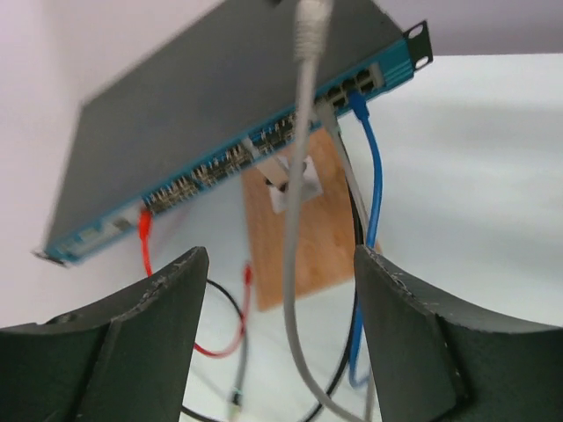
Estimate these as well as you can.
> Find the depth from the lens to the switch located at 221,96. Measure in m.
0.368 m
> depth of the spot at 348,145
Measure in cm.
66.5 cm
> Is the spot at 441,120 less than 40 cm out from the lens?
no
